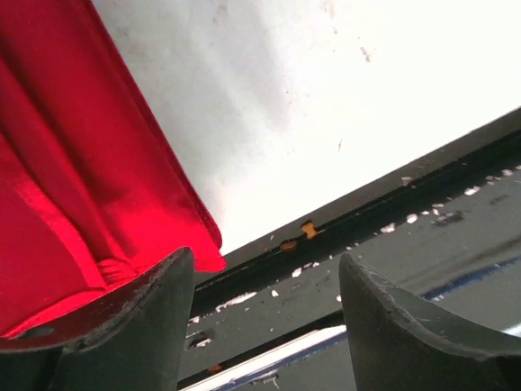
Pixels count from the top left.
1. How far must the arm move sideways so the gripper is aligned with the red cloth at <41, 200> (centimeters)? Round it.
left by 10 centimeters
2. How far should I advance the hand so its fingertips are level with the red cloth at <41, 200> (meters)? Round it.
about 0.03 meters
